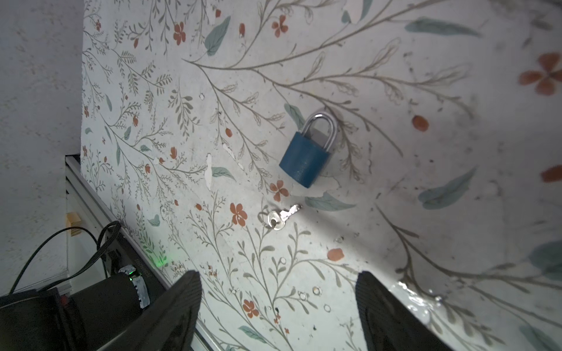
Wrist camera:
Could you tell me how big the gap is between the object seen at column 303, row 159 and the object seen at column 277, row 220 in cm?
2 centimetres
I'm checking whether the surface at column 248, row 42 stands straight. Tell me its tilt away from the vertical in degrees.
90 degrees
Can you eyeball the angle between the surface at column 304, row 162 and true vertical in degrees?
85 degrees
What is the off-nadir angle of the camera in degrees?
31 degrees
